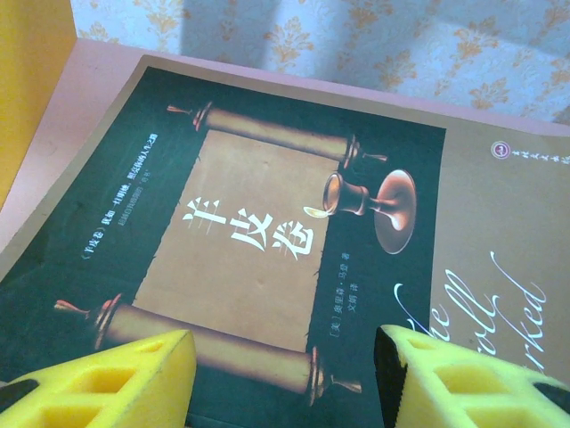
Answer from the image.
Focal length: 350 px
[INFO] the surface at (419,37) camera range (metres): 0.409
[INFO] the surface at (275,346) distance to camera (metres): 0.121
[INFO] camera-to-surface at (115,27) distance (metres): 0.393
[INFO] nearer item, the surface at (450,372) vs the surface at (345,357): surface at (450,372)
